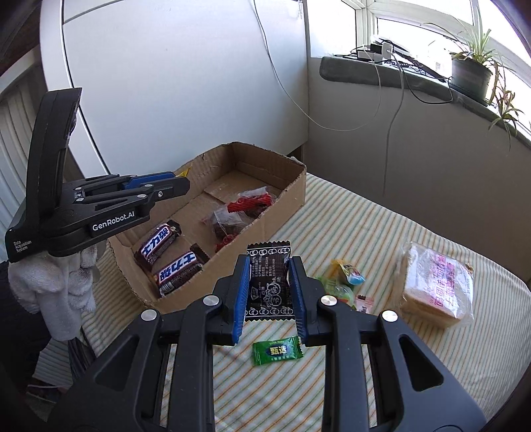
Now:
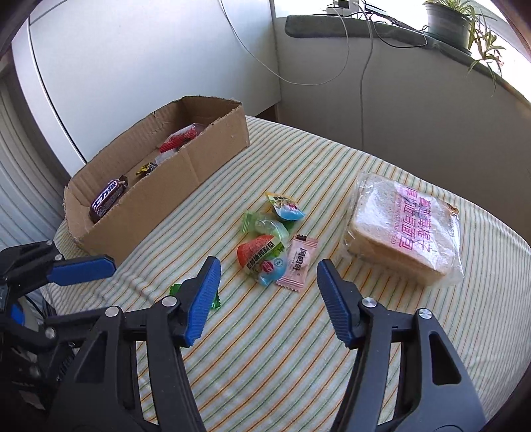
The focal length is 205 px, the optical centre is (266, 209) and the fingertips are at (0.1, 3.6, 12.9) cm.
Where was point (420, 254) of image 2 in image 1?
[447, 308]
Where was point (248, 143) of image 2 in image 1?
[303, 202]
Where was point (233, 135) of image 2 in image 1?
[296, 197]
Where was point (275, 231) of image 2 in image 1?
[346, 295]
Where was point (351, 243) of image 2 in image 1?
[403, 304]
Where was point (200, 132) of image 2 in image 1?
[275, 198]
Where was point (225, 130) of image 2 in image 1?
[292, 194]
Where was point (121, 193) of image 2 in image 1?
[174, 242]
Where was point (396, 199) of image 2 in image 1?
[431, 266]
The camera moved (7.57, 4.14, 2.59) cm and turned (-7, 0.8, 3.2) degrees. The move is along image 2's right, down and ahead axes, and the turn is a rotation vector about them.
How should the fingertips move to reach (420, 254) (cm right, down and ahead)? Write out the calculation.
Match in image 1: (447, 308)
Lens distortion: too large to triangulate
Depth by eye ≈ 11.6 cm
Right of the camera ≈ 11.2 cm
Down from the camera ≈ 3.2 cm
From the fingertips = (right, down, depth) - fingertips = (11.2, 3.2, 11.6) - (0.1, 3.6, 12.9) = (11.1, -0.4, -1.3) cm
If I closed now, would that point be between the fingertips? no
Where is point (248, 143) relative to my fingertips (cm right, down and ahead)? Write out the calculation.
Match in image 1: (303, 202)
Lens distortion: small
Without the rotation = (303, 202) rotated by (7, -0.8, -3.2) degrees = (299, 175)
Shift in x = 299 - 248 = 51 px
Pixels from centre = 299 - 266 = 33 px
Depth = (focal length * move right - pixels from centre * move ahead) / shift = (205 * 7.57 - 33 * 2.59) / 51 = (1551.85 - 85.47) / 51 = 1466.38 / 51 = 28.8 cm
Right of the camera ≈ -2.7 cm
Down from the camera ≈ -9.7 cm
From the fingertips = (right, down, depth) - fingertips = (-2.7, -9.7, 28.8) - (0.1, 3.6, 12.9) = (-2.8, -13.3, 15.9) cm
If I closed now, would that point be between the fingertips? no
